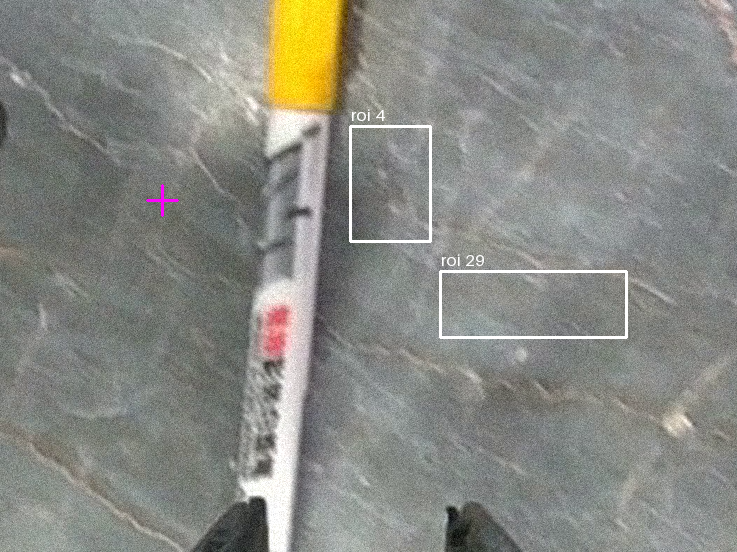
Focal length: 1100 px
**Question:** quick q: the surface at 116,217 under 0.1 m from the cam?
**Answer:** no

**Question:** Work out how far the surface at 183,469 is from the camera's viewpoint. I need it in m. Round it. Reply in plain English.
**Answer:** Along the camera's viewing axis, the surface at 183,469 is 0.20 m out.

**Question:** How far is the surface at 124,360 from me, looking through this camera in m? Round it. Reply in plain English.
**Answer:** The z-distance from the camera to the surface at 124,360 is 0.20 m.

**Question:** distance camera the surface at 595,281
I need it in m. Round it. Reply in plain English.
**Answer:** The surface at 595,281 sits 0.18 m from the camera.

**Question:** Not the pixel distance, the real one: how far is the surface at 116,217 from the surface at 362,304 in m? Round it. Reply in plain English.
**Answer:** In the real scene, the surface at 116,217 and the surface at 362,304 are separated by 0.05 m, point to point.

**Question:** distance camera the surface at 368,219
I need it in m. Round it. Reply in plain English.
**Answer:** The distance between the camera and the surface at 368,219 comes out to 0.19 m.

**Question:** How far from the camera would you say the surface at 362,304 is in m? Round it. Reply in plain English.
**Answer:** The depth of the surface at 362,304 is 0.19 m.

